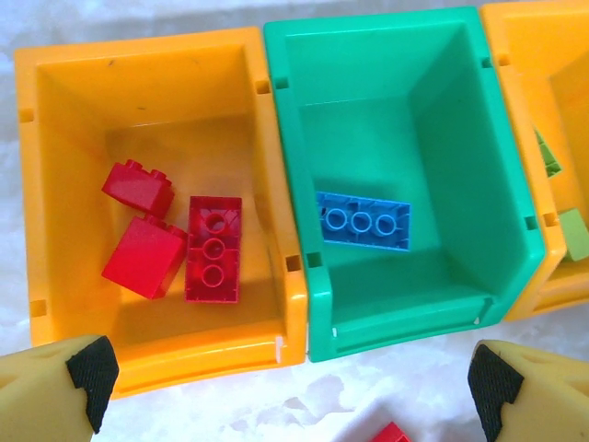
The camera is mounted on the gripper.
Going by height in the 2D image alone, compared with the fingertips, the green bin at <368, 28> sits higher.
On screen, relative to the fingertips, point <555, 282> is higher.
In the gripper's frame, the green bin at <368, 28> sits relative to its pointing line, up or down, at 0.08 m up.
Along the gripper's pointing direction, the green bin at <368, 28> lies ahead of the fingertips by 0.15 m.
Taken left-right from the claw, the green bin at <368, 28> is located 0.04 m right.
